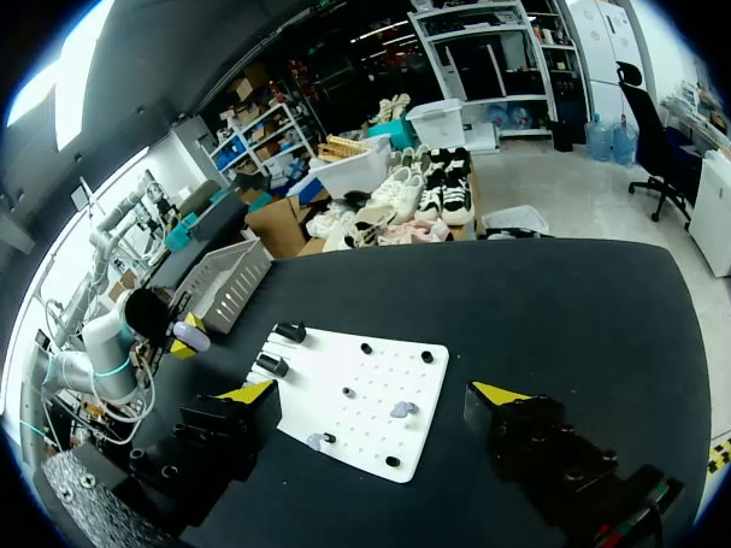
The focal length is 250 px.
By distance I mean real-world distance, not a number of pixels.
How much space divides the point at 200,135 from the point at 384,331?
5.86 meters

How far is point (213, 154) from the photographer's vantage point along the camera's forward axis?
159.22 inches

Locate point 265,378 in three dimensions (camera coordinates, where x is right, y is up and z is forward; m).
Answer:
(-0.156, -0.159, 0.347)

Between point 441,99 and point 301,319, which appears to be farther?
point 441,99

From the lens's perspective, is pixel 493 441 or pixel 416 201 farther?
pixel 416 201

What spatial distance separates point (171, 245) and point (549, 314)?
98.45 inches

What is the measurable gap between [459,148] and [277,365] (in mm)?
1194

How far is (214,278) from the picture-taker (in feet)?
2.49

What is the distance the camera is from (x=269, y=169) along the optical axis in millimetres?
3632

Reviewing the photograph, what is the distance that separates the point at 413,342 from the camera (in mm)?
301

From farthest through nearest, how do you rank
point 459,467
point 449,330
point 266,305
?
point 266,305
point 449,330
point 459,467

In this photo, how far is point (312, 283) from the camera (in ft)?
1.58

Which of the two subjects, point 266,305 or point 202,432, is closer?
point 202,432

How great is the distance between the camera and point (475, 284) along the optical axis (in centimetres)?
32.2

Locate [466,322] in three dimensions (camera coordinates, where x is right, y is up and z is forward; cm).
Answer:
(12.4, -5.8, 28.9)

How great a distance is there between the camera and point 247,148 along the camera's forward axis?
11.750 ft

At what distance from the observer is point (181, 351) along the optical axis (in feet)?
0.85

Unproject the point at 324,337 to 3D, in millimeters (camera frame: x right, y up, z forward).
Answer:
(-60, -92, 358)

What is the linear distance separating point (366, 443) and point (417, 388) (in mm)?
82

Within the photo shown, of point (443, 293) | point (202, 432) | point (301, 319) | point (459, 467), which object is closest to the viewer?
point (202, 432)

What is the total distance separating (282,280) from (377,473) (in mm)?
444

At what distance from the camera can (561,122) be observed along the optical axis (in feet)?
5.46

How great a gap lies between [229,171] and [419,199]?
15.507 feet
